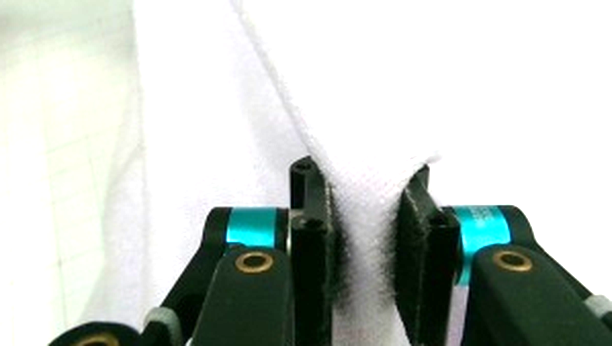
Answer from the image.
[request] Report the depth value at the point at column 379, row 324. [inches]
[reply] approx. 3.8 inches
